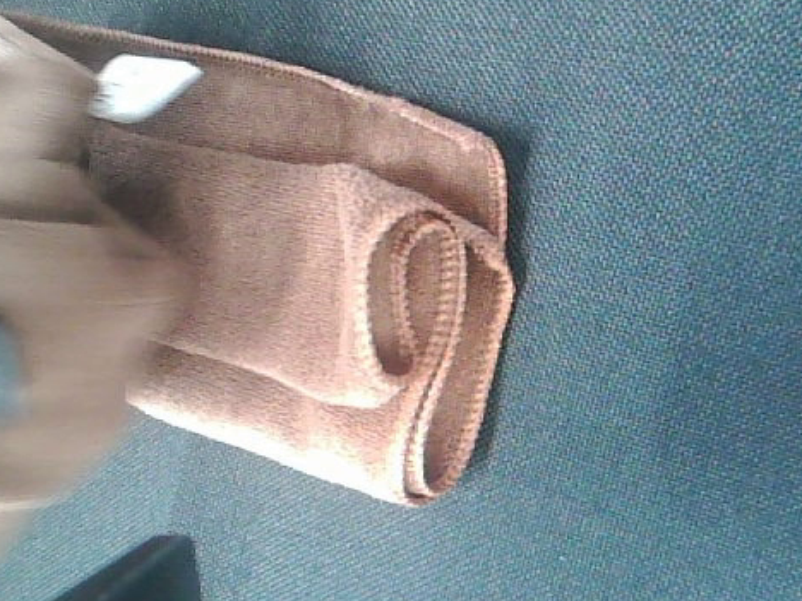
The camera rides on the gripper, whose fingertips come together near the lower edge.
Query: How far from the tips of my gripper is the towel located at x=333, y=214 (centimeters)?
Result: 12.4 cm
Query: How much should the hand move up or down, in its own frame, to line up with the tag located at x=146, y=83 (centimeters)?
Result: 6.1 cm up
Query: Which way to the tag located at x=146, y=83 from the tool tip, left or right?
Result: Left
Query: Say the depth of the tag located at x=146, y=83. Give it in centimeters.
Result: 24.7 cm
